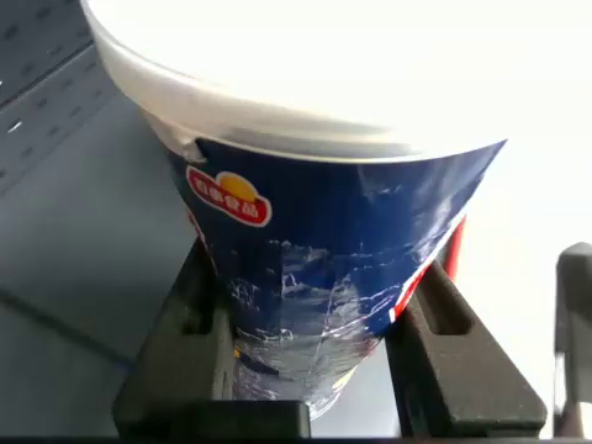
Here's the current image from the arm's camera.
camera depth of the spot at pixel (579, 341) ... 47.1 centimetres
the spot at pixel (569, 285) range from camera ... 51.6 centimetres
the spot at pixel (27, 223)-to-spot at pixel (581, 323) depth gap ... 22.7 centimetres
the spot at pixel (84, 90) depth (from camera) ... 31.1 centimetres
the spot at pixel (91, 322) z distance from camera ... 22.6 centimetres
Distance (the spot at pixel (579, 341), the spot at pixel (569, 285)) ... 7.3 centimetres
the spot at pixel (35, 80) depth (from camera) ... 26.7 centimetres
